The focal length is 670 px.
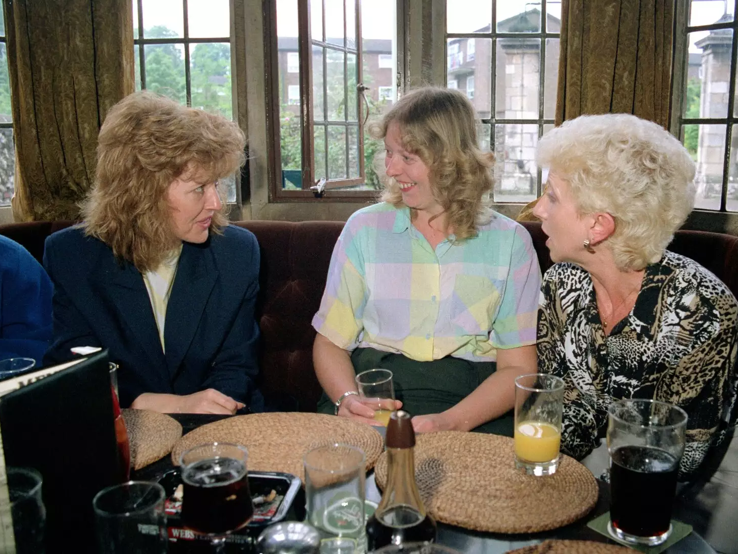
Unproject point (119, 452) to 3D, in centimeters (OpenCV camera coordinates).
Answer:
(-41, 29, 111)

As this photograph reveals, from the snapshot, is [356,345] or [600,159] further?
[356,345]

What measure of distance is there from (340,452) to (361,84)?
9.05ft

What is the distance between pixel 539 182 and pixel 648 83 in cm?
71

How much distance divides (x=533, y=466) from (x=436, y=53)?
8.48 feet

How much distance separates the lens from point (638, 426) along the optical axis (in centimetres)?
105

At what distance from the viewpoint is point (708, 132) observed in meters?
3.11

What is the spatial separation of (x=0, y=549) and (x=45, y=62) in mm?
2893

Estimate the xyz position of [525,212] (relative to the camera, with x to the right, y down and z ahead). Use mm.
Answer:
(675, -277, 2883)

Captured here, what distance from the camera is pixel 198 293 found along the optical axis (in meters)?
1.90

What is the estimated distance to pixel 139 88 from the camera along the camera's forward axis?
11.3ft

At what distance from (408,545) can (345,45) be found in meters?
3.00

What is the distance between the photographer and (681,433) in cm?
106

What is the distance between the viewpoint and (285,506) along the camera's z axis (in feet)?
3.26

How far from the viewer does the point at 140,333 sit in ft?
6.04

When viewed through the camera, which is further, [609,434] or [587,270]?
[587,270]

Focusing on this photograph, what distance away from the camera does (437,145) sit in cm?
200

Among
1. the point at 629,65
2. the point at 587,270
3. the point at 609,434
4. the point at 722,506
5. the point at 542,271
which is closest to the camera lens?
the point at 609,434

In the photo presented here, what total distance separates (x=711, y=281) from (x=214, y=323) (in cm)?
130

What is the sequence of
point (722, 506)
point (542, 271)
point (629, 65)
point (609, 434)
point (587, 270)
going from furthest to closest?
point (629, 65)
point (542, 271)
point (587, 270)
point (722, 506)
point (609, 434)

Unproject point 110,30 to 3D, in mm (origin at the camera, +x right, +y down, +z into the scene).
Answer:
(-1203, -1146, 3148)

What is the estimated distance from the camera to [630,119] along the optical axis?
1.69 metres

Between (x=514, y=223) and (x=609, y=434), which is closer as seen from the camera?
(x=609, y=434)
